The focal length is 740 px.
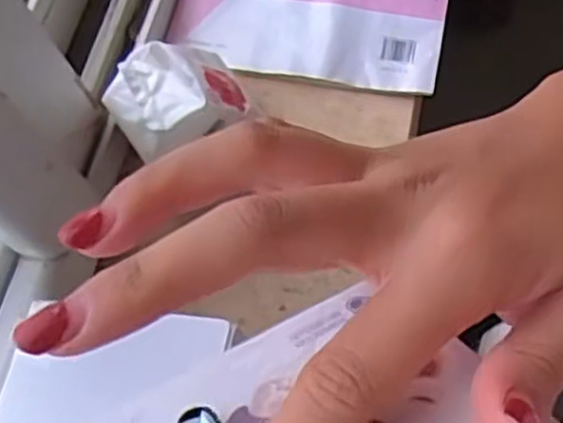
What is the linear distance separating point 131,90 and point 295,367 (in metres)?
0.324

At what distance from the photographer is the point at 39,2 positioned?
1.732 feet

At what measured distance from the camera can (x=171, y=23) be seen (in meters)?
0.577

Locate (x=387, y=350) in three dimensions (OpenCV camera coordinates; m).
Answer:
(0.024, 0.030, 0.165)

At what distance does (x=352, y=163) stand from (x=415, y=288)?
0.044 m

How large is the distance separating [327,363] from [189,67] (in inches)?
13.43

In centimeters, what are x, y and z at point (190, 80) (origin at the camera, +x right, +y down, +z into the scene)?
(-5.5, -8.3, 47.7)

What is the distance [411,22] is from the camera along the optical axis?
0.554m

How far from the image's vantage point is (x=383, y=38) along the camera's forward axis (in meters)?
0.553

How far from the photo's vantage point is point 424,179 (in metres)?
0.186

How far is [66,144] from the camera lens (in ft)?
1.655

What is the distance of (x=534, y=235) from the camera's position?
17.5 centimetres

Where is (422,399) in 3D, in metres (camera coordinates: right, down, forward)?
(0.034, 0.045, 0.182)

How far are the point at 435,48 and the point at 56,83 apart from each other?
26.1 cm

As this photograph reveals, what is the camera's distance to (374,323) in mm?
167

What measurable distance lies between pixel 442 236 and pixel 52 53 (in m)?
0.348

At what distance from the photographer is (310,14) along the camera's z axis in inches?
22.39
